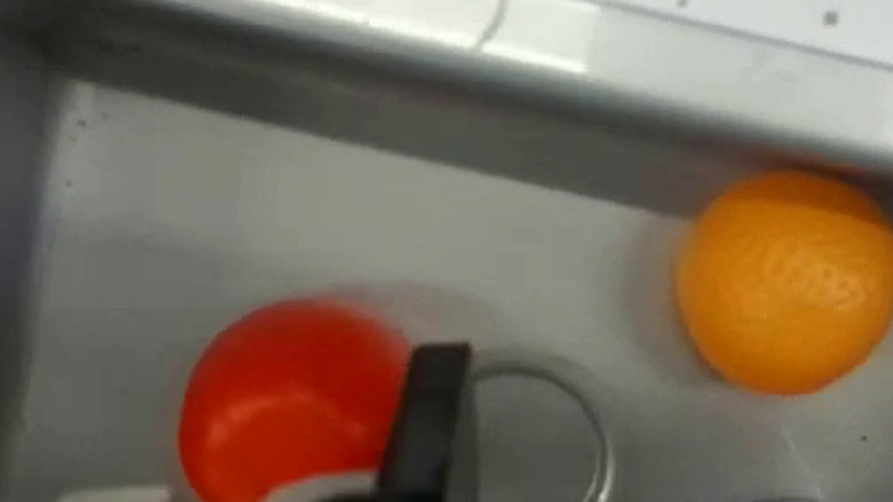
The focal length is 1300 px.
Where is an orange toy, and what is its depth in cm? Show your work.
Pixel: (789, 275)
Opposite edges: (695, 342), (884, 216)
Size in pixels = sqrt((884 - 695)^2 + (342 - 216)^2) = 227 px
True size ≈ 4.1 cm
Depth = focal length * true size / size in pixels = 1300 * 4.1 / 227 = 23.5 cm
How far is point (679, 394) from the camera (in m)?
0.265
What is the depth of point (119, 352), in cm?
26.3
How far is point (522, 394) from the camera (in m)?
0.265
